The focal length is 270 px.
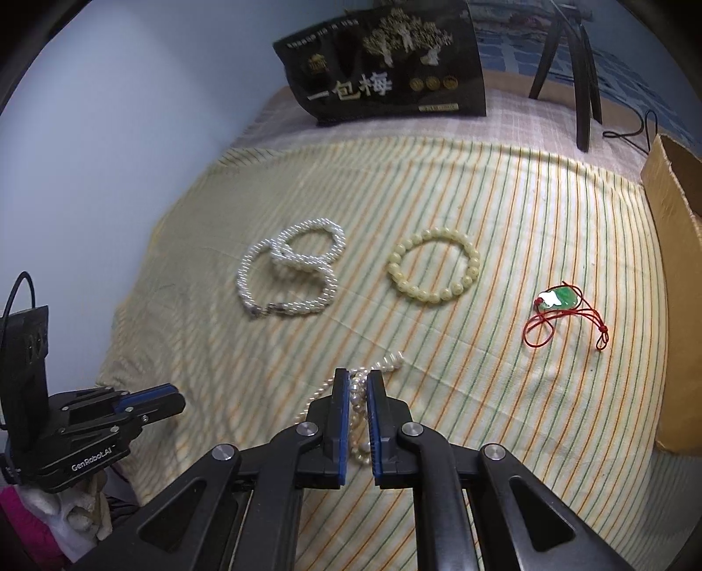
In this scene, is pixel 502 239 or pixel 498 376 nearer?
pixel 498 376

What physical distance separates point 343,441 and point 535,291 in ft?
0.473

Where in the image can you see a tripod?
[578, 66]

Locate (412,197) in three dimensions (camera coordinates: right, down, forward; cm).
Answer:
(4.8, -8.8, 20.5)

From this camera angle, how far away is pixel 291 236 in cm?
22.6

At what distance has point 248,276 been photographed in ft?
0.757

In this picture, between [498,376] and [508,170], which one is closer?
[498,376]

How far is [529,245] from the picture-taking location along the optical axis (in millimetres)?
155

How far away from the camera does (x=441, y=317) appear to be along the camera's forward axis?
0.158m

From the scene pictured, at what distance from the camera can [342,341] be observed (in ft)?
0.574

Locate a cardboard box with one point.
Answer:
(676, 263)

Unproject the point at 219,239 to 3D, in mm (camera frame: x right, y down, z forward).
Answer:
(-151, -74, 270)

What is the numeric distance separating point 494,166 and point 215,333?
0.286 m

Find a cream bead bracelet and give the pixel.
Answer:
[432,265]

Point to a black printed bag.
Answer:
[386,66]

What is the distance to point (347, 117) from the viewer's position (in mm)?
293

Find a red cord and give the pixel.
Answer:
[577,312]

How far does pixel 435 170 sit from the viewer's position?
20.9cm

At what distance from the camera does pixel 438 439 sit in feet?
0.233

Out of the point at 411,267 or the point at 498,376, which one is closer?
the point at 498,376

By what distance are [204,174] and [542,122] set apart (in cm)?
49.4

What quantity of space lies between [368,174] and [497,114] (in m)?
0.186

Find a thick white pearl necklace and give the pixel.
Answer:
[289,272]
